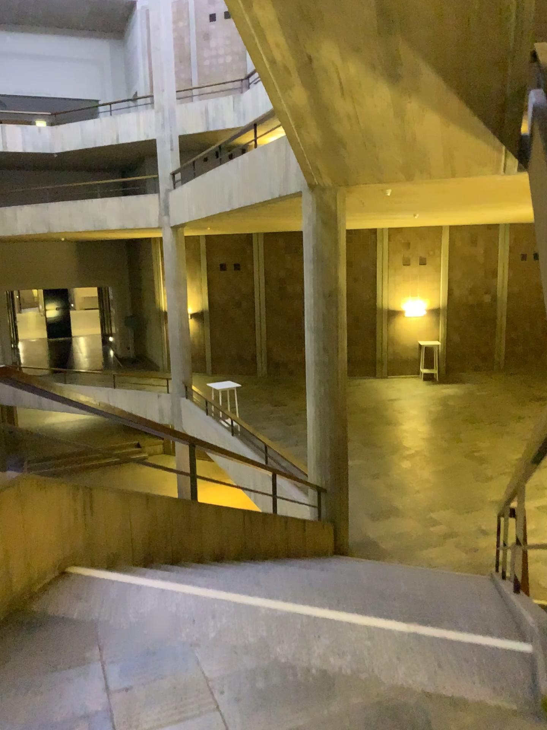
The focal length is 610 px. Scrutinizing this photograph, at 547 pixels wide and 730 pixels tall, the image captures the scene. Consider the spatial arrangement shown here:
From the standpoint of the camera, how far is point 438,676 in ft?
6.37

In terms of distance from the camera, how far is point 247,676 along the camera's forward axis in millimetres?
1970

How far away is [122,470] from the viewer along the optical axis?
331 cm

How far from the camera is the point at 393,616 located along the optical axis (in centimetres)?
230

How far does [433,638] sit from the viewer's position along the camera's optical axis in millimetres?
2143

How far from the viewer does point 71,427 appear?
2.91m

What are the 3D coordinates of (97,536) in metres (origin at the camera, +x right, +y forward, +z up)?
(-0.86, 2.96, -0.87)

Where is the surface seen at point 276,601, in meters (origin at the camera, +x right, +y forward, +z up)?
(0.02, 2.41, -0.97)

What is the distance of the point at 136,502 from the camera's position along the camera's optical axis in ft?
11.0

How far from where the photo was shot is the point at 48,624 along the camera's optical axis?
7.50 feet

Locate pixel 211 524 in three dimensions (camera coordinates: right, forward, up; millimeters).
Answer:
(-431, 4254, -1176)

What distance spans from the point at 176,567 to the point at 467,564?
93.7 inches

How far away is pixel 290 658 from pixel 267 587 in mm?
742

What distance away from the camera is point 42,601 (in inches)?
96.0
